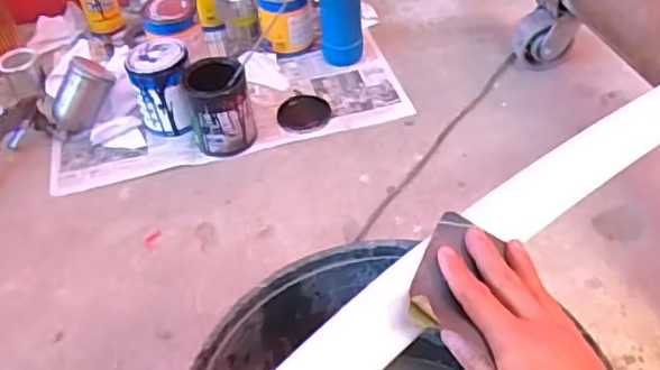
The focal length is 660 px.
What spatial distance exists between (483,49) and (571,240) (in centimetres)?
47.2

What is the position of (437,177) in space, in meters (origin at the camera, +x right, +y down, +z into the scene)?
(0.166, -0.011, 1.024)

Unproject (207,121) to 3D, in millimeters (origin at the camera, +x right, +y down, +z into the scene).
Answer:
(-196, -101, 1050)

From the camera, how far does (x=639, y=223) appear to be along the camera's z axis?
3.071ft

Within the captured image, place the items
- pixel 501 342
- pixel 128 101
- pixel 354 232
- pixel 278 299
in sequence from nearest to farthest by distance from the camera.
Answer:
pixel 501 342 → pixel 278 299 → pixel 354 232 → pixel 128 101

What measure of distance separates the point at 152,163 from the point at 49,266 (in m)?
0.236

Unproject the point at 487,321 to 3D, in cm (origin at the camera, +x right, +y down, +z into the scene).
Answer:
(10.1, 8.7, 42.1)

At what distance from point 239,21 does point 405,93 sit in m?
0.371

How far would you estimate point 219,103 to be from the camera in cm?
103.7

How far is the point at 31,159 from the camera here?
1.134 m

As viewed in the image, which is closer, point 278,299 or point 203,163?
point 278,299

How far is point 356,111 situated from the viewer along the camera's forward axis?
115.6 cm

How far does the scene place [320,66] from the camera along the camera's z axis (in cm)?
127.0

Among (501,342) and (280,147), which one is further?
(280,147)

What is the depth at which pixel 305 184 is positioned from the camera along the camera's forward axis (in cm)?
105.7

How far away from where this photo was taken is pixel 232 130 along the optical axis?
106.7cm

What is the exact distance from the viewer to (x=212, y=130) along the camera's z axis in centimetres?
106.0

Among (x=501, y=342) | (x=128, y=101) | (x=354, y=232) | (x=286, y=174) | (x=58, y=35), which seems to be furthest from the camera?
(x=58, y=35)

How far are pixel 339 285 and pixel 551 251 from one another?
1.488 ft

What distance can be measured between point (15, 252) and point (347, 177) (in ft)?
1.713

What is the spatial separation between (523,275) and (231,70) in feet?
2.296

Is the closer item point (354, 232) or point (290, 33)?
point (354, 232)

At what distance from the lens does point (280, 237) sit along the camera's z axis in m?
0.974
